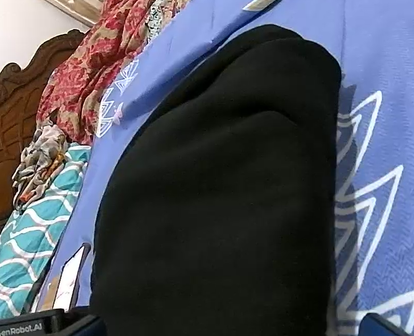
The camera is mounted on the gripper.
please estimate depth for the pants at [224, 206]
Round it. Use a full sentence. Answer: The depth of the pants at [224, 206] is 0.16 m.
is the spot at [5, 89] behind the spot at [90, 46] depth-wise
Answer yes or no. Answer: Yes.
How distant is the pants at [224, 206] from the spot at [201, 5]? Round it. Use a full sentence. Answer: The real-world distance between the spot at [201, 5] and the pants at [224, 206] is approximately 0.59 m.
Quick one: depth of the spot at [224, 296]? Round it. Use a full sentence. Answer: The depth at the spot at [224, 296] is 0.13 m.
Need depth of the spot at [277, 75] from the camera. Round it. Use a full sentence. Answer: The depth at the spot at [277, 75] is 0.20 m.
